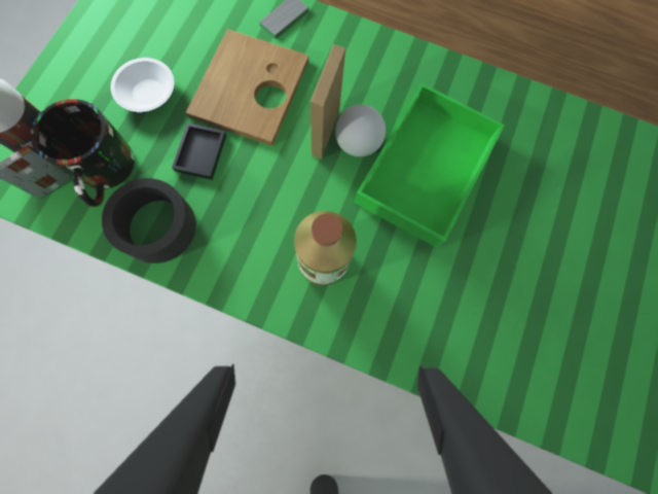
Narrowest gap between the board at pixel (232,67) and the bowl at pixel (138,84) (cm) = 2.8
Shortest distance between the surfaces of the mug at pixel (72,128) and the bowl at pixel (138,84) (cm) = 3.6
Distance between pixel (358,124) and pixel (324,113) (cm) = 6.2
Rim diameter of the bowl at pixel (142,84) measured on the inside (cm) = 7.9
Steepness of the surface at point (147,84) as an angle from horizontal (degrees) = 2
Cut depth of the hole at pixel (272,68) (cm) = 0.4
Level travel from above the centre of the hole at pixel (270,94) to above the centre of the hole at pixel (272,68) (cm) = 4.4
